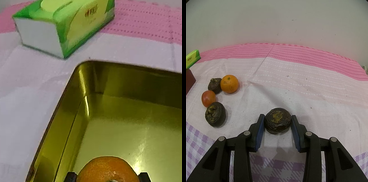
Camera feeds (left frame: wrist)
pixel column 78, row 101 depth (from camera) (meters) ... 0.17
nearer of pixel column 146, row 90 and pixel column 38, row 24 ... pixel column 146, row 90
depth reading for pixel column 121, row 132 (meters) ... 0.16
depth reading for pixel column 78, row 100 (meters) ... 0.17
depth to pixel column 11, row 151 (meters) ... 0.16
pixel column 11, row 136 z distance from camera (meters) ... 0.17
